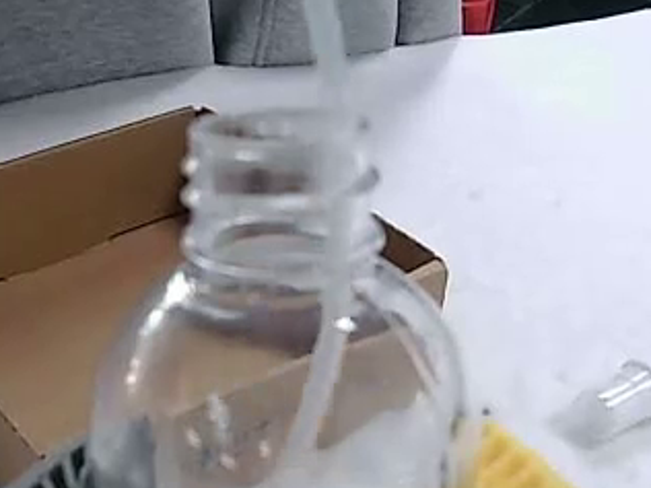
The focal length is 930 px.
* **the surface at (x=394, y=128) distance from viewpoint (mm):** 507
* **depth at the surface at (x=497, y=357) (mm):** 358
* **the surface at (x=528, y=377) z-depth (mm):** 349
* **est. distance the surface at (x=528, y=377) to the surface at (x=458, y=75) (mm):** 266
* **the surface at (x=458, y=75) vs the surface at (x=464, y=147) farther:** surface at (x=458, y=75)
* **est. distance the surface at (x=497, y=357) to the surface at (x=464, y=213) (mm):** 100
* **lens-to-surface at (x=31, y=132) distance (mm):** 489
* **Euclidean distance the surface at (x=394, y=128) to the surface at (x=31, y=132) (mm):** 196
